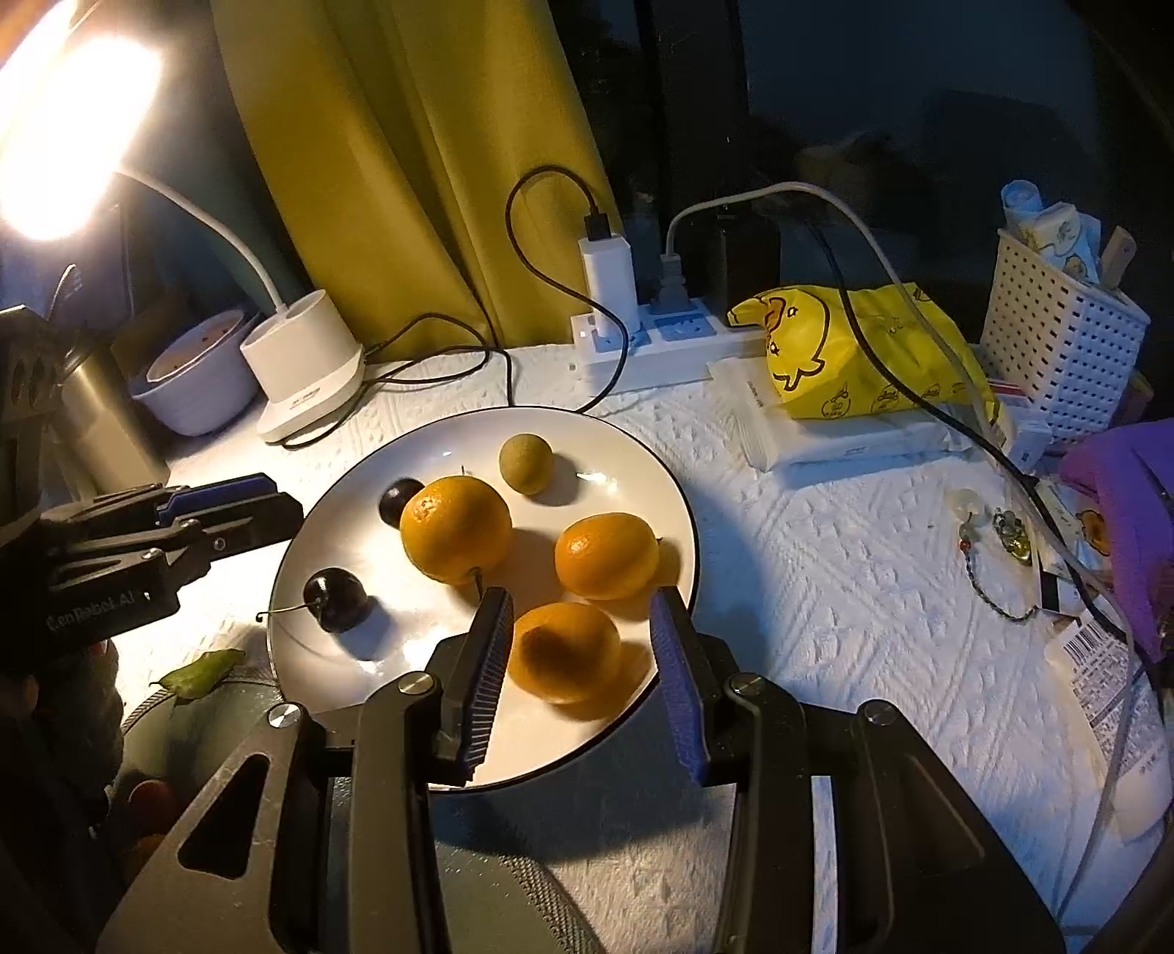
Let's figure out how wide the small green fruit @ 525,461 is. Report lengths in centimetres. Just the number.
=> 2.8
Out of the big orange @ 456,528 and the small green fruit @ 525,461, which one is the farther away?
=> small green fruit
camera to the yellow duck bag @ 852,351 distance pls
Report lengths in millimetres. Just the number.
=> 167
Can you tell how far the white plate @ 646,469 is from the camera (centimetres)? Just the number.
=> 18.5
